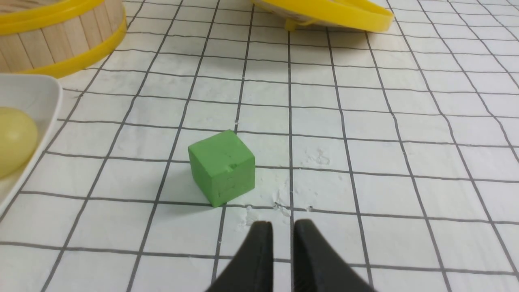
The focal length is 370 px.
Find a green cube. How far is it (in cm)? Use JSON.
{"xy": [222, 167], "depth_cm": 24.2}
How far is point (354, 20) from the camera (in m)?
0.359
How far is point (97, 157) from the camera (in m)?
0.291
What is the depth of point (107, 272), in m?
0.224
